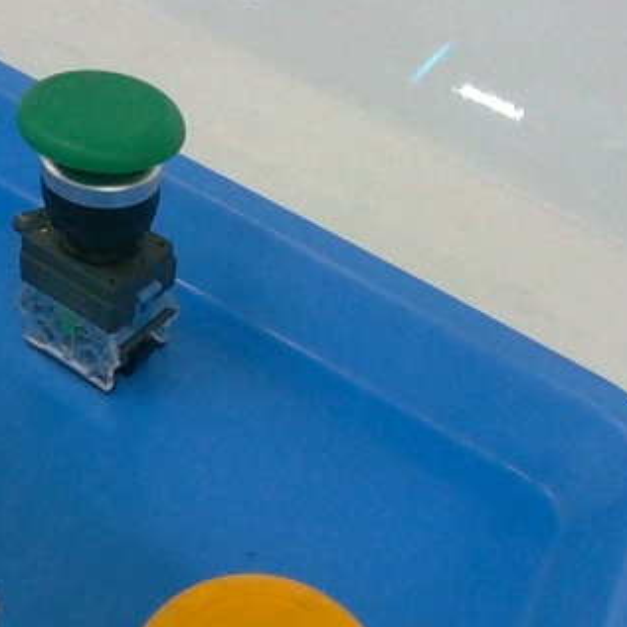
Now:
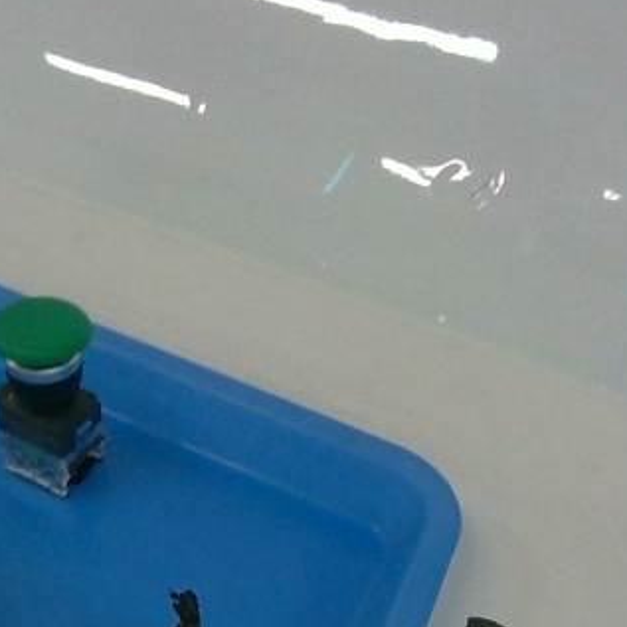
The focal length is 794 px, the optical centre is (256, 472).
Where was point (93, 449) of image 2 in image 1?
[156, 329]
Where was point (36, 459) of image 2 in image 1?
[73, 331]
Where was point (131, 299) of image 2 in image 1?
[212, 141]
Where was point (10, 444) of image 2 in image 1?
[37, 304]
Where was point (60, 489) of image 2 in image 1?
[103, 380]
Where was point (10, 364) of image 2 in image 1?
[50, 170]
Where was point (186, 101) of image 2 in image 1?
out of view
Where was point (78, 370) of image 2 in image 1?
[152, 198]
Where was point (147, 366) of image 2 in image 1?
[242, 218]
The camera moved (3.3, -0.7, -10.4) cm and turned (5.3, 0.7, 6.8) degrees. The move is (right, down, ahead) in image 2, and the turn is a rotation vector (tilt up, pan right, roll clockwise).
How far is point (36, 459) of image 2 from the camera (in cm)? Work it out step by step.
Match in image 1: (73, 331)
Lens distortion: small
Without the rotation = (73, 331) rotated by (-5.3, -0.7, -6.8) degrees = (54, 428)
Disparity in y = 428 - 459 = -31 px
Pixels from centre = 428 - 472 = -44 px
Depth = (focal length * move down - pixels from centre * move ahead) / disparity = (794 * (-0.7) - (-44) * (-10.4)) / (-31) = (-555.8 - 457.6) / (-31) = -1013.4 / (-31) = 32.7 cm
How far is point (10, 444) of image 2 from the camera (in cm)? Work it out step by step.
Match in image 1: (37, 304)
Lens distortion: small
Without the rotation = (37, 304) rotated by (-5.3, -0.7, -6.8) degrees = (16, 406)
Disparity in y = 406 - 444 = -38 px
Pixels from centre = 406 - 472 = -66 px
Depth = (focal length * move down - pixels from centre * move ahead) / disparity = (794 * (-0.7) - (-66) * (-10.4)) / (-38) = (-555.8 - 686.4) / (-38) = -1242.2 / (-38) = 32.7 cm
